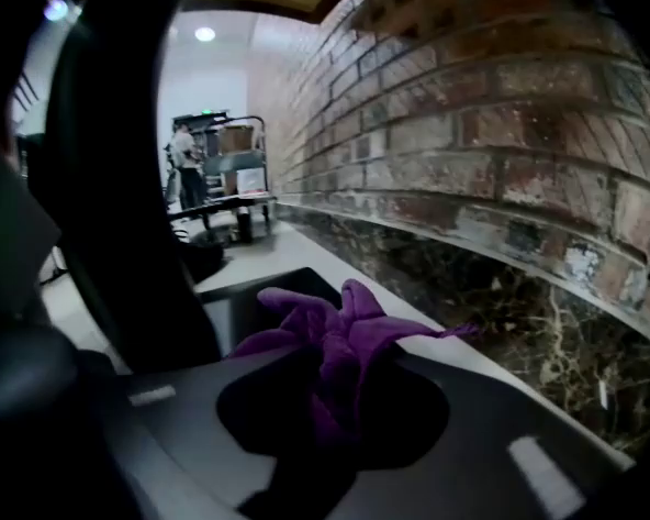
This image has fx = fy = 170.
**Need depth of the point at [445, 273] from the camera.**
About 7.5 in.

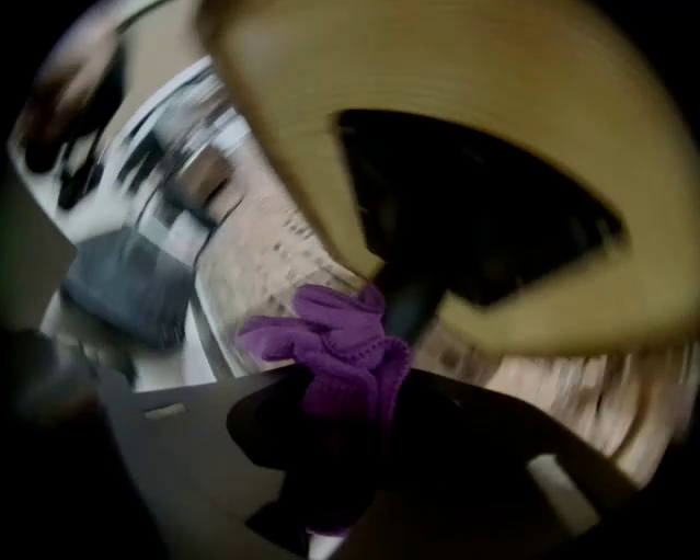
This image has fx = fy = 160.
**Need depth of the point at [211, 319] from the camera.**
About 32.0 in.

